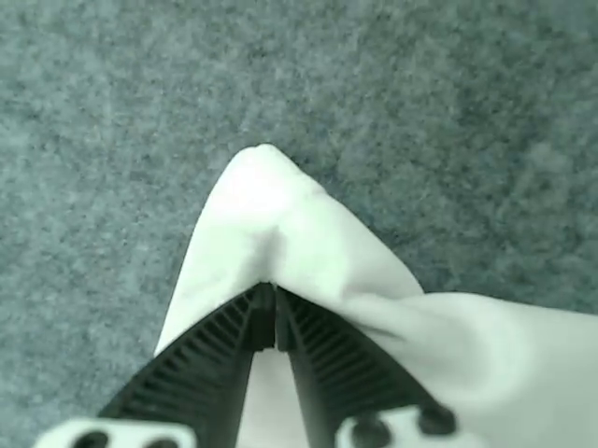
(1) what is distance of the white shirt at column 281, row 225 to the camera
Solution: approximately 11.6 cm
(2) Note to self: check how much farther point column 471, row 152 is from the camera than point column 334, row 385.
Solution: approximately 2.9 cm
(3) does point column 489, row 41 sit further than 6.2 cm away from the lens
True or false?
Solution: true
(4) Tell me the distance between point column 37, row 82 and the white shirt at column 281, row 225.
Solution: approximately 7.5 cm
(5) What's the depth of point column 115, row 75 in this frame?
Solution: approximately 11.2 cm
